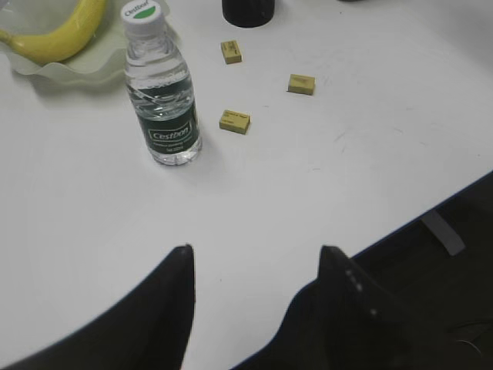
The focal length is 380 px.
Distance, please: fingertips to the yellow eraser seen at (233, 121). In millimetres, please. Answer in a sentence.

Distance is 330 mm.

